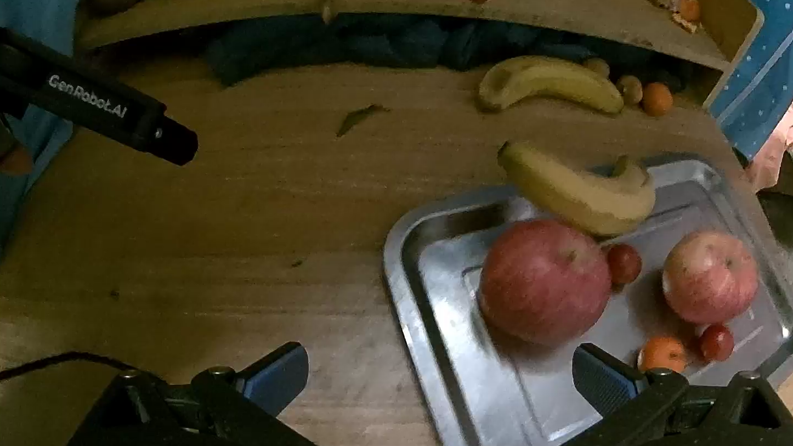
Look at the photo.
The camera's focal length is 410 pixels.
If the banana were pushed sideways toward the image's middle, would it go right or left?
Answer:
left
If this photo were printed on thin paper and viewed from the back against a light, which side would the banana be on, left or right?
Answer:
left
